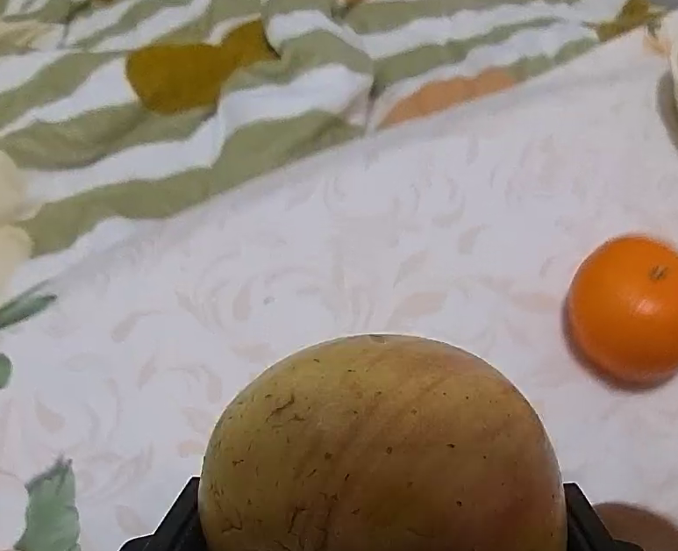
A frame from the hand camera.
<question>How much distance separates the camera from the surface at column 80, row 127 in centimetres? Reply in plain English.</question>
<answer>Relative to the camera, the surface at column 80, row 127 sits at a depth of 53.6 cm.</answer>
<question>Can you tell me whether the surface at column 428, row 252 or the surface at column 581, row 308 is closer to the camera? Reply in plain English.</question>
<answer>Of the surface at column 581, row 308 and the surface at column 428, row 252, the one nearer the lens is the surface at column 581, row 308.</answer>
<question>i need the depth for the surface at column 291, row 536
Use centimetres. Reply in plain English.</question>
<answer>The depth at the surface at column 291, row 536 is 7.0 cm.</answer>
<question>Give me the range from the camera to the surface at column 310, row 189. Use centimetres. Reply in plain English.</question>
<answer>The image puts the surface at column 310, row 189 at a depth of 25.3 cm.</answer>
<question>Of the two, the surface at column 477, row 386 and the surface at column 112, row 209, which one is farther back? Reply in plain English.</question>
<answer>Seen from the camera, of the surface at column 477, row 386 and the surface at column 112, row 209 the further one is the surface at column 112, row 209.</answer>
